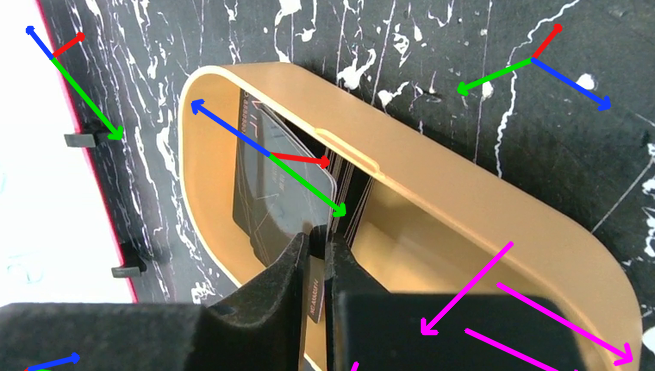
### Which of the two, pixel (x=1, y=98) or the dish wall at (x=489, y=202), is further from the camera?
Pixel (x=1, y=98).

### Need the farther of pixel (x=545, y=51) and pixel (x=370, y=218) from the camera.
Pixel (x=370, y=218).

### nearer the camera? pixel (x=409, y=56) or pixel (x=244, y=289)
Pixel (x=244, y=289).

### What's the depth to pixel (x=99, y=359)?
30 millimeters.

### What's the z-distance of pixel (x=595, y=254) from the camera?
98 millimeters.

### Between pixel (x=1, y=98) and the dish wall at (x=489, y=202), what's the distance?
438 millimeters.

